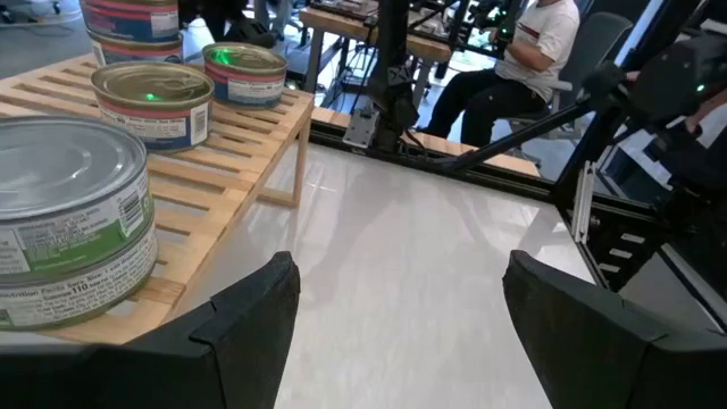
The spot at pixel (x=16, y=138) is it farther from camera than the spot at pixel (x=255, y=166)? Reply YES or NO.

NO.

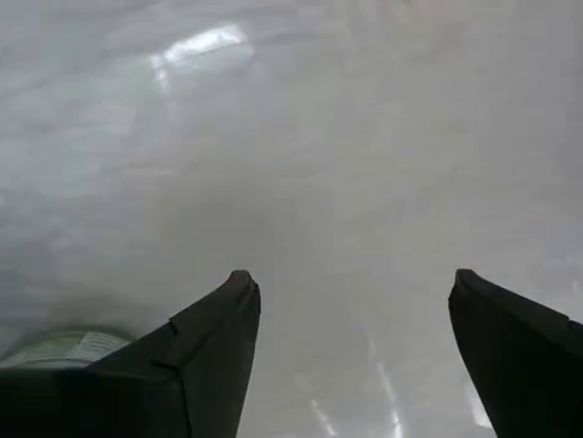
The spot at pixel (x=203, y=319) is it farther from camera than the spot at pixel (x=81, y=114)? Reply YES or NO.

NO.

